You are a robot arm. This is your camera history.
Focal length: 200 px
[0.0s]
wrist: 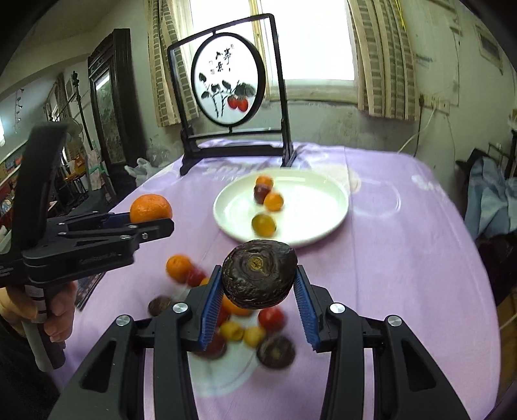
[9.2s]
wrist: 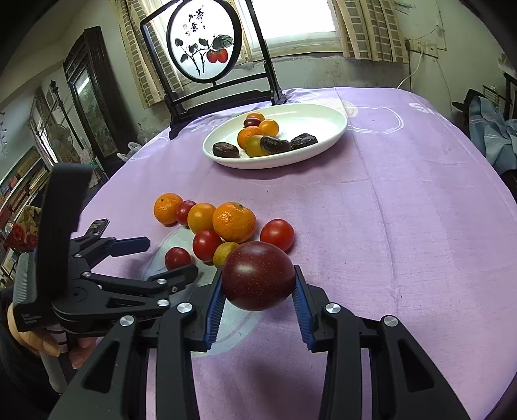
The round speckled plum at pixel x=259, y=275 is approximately 39 mm in width.
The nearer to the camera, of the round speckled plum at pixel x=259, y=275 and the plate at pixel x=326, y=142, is the round speckled plum.
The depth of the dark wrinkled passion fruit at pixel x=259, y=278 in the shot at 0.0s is 107 mm.
